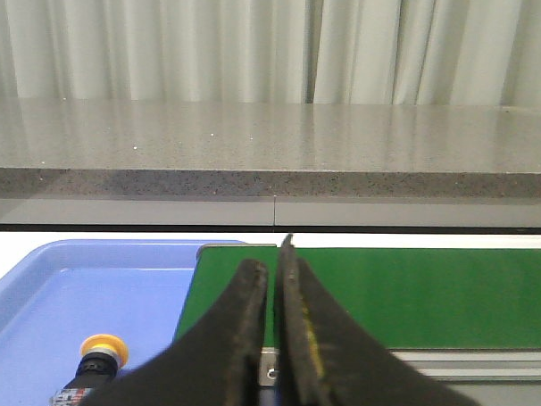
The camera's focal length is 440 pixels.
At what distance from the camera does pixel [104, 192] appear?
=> 24.5 inches
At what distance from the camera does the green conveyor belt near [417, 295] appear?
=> 14.5 inches
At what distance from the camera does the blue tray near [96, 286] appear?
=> 19.7 inches
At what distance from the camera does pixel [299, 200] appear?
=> 24.8 inches
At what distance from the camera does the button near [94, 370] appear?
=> 13.4 inches
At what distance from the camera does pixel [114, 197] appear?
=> 24.7 inches
